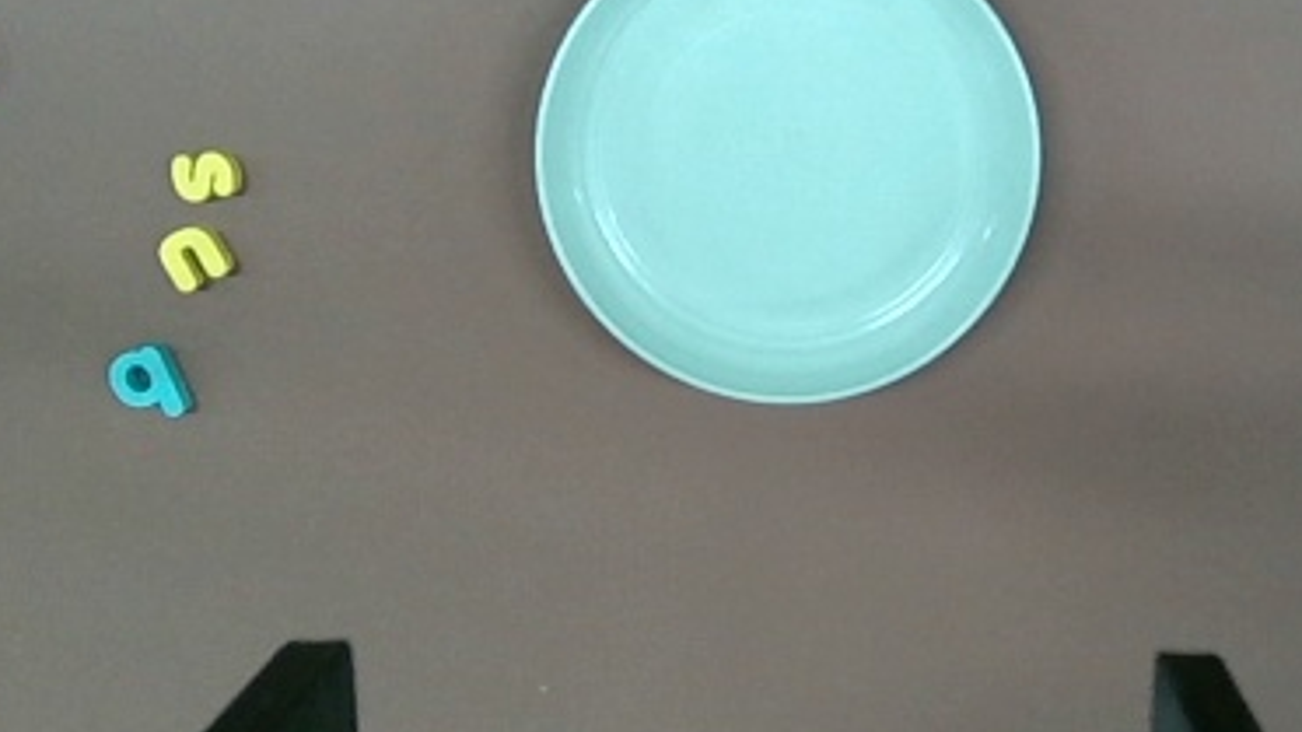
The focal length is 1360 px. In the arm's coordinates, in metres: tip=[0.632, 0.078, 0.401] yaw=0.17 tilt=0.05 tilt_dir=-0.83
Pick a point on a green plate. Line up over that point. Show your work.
Green plate: at (792, 155)
Where the gripper would land: (796, 184)
Gap right in the picture ≈ -0.001 m
Gap up in the picture ≈ 0.012 m
Picture right, in the arm's axes = (cos(yaw), sin(yaw)) = (cos(0.17), sin(0.17)) = (0.986, 0.169)
Picture up, in the arm's axes = (-sin(yaw), cos(yaw)) = (-0.169, 0.986)
Move = gap right · picture right + gap up · picture up = -0.001 · (0.986, 0.169) + 0.012 · (-0.169, 0.986) = (-0.003, 0.012) m
New position = tip + move = (0.632, 0.078) + (-0.003, 0.012) = (0.629, 0.090) m
Length of the move = √((-0.003)² + 0.012²) = 0.012 m
Lined up already (within 0.02 m)? 0.012 < 0.02, so yes
